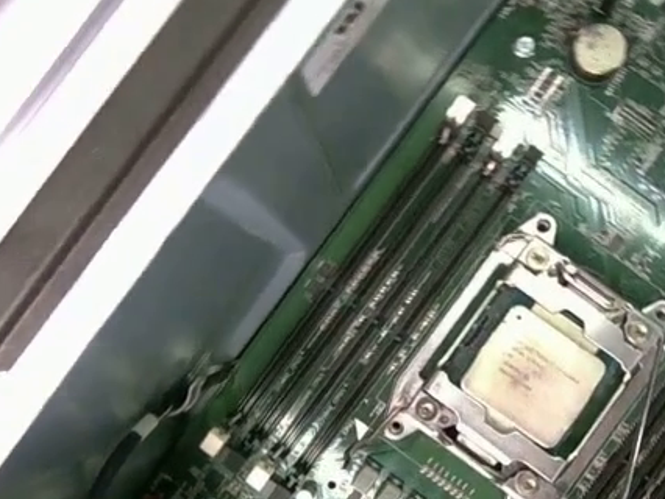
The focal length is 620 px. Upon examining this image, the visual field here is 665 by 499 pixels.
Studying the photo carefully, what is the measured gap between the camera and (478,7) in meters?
0.23

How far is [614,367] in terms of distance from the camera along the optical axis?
216 mm

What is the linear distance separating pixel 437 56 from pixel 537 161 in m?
0.05

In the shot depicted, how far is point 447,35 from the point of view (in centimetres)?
21.0

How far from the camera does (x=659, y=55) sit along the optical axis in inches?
9.18

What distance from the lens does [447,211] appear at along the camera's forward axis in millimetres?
232

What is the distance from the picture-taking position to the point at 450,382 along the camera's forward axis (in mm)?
218

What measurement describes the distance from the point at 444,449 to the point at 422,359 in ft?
0.11

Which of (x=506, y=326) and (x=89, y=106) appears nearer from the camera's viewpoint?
(x=89, y=106)

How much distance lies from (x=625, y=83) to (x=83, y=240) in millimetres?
214

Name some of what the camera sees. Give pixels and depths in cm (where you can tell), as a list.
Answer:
- socket (408,424): 22.4 cm
- thin wire lever (636,452)
- chip (537,364): 21.5 cm
- metal frame cover (587,301): 21.8 cm

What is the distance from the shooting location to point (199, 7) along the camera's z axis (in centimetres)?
9.2

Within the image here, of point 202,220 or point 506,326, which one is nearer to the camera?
point 202,220

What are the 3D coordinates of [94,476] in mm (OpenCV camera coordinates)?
(-68, 65, 178)

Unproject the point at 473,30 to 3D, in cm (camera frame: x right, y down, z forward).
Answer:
(5.3, -8.2, 23.6)

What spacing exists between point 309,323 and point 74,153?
15.0cm

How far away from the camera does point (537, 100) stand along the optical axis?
0.775 feet

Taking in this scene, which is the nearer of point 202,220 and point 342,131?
point 202,220
